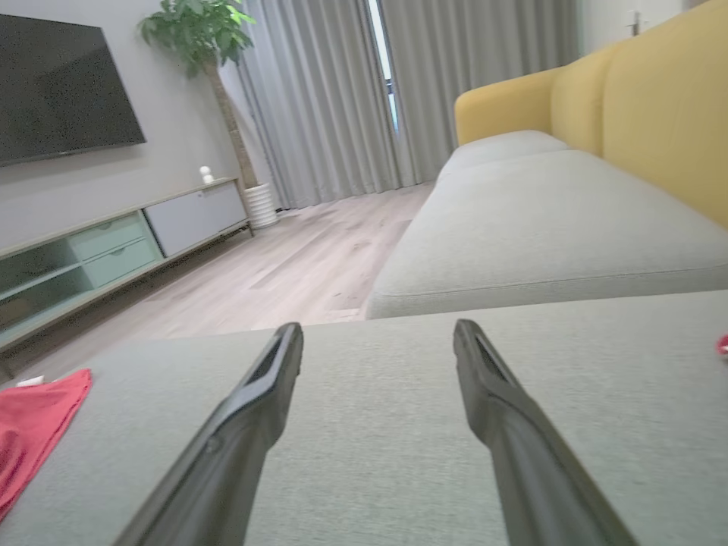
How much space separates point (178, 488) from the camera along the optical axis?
2.36 inches

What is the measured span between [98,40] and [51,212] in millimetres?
1134

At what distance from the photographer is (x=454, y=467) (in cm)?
21.3

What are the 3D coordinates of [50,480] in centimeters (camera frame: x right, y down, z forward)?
(-26.6, 17.5, 29.9)

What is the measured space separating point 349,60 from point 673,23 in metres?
2.971

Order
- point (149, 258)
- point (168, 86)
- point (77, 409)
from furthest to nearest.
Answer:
point (168, 86) > point (149, 258) > point (77, 409)

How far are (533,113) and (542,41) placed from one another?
100.7 cm

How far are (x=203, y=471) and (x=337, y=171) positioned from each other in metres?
3.890

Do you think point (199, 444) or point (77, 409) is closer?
point (199, 444)

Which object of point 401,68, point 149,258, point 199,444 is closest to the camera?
point 199,444

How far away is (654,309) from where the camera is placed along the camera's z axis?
32.7 cm

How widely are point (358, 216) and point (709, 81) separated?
2333 millimetres

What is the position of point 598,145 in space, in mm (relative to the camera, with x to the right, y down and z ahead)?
(859, -464, 1373)

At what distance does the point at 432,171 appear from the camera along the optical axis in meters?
3.536

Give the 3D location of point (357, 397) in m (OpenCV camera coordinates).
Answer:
(-0.005, 0.102, 0.298)

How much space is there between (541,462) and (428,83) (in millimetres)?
3661

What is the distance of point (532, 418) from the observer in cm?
7.3

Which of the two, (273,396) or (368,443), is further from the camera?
(368,443)

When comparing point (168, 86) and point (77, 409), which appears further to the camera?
point (168, 86)

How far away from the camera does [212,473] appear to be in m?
0.063

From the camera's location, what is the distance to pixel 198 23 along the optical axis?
2.925 m

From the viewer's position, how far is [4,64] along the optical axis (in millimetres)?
1889

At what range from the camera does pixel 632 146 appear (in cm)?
102.2
